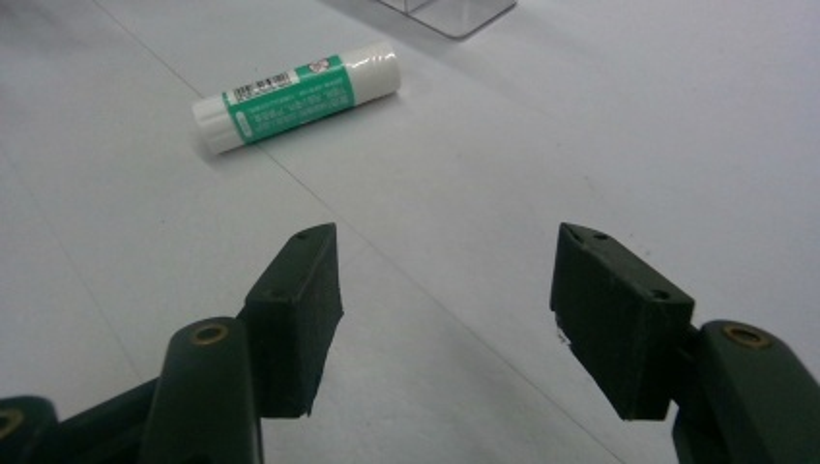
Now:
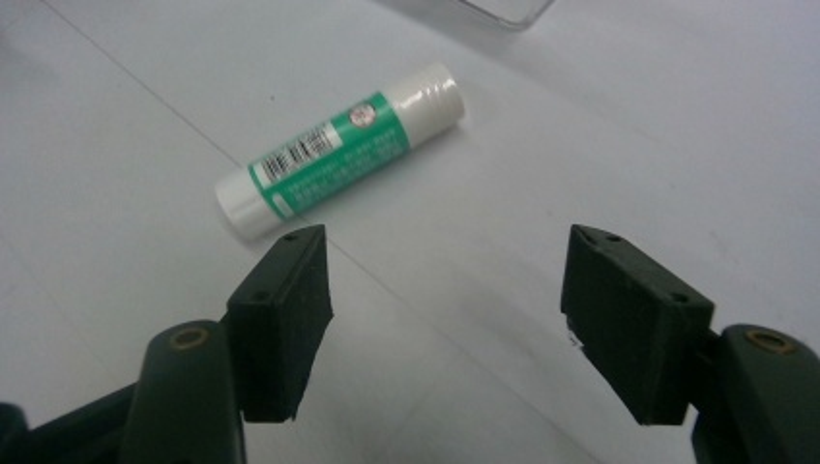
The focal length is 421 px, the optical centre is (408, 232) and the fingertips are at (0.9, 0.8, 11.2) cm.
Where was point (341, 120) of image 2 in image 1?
[302, 69]
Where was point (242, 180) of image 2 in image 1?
[214, 99]
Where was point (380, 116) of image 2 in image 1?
[332, 68]
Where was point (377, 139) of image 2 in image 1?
[328, 83]
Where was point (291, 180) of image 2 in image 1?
[253, 102]
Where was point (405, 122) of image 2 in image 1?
[352, 79]
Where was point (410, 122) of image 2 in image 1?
[357, 80]
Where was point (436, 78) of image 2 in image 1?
[381, 50]
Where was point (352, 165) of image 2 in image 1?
[306, 101]
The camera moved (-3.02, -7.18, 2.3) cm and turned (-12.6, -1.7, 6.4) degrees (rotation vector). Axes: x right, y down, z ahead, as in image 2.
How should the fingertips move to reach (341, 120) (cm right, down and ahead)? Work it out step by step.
In image 1: (302, 69)
Lens distortion: small
Corrected for the turn = (302, 69) rotated by (12.6, 1.7, -6.4) degrees = (279, -33)
Parallax in y = -33 - 120 = -153 px
Pixels from centre = -33 - 232 = -265 px
Depth = (focal length × move down - pixels from centre × move ahead) / parallax = (421 × (-7.18) - (-265) × 2.3) / (-153) = (-3022.78 - (-609.5)) / (-153) = -2413.28 / (-153) = 15.8 cm
Right of the camera = (x - centre x) × depth / focal length = (341 - 408) × 15.8 / 421 = -2.5 cm
Down from the camera = (y - centre y) × depth / focal length = (120 - 232) × 15.8 / 421 = -4.2 cm
Offset = (right, down, depth) - fingertips = (-2.5, -4.2, 15.8) - (0.9, 0.8, 11.2) = (-3.4, -5.0, 4.6) cm
If I closed now, would that point be between the fingertips? no
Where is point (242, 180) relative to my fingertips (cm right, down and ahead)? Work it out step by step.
In image 1: (214, 99)
Lens distortion: small
Corrected for the turn = (214, 99) rotated by (12.6, 1.7, -6.4) degrees = (191, 16)
Parallax in y = 16 - 180 = -164 px
Pixels from centre = 16 - 232 = -216 px
Depth = (focal length × move down - pixels from centre × move ahead) / parallax = (421 × (-7.18) - (-216) × 2.3) / (-164) = (-3022.78 - (-496.8)) / (-164) = -2525.98 / (-164) = 15.4 cm
Right of the camera = (x - centre x) × depth / focal length = (242 - 408) × 15.4 / 421 = -6.1 cm
Down from the camera = (y - centre y) × depth / focal length = (180 - 232) × 15.4 / 421 = -1.9 cm
Offset = (right, down, depth) - fingertips = (-6.1, -1.9, 15.4) - (0.9, 0.8, 11.2) = (-7.0, -2.7, 4.2) cm
If I closed now, would that point be between the fingertips? no
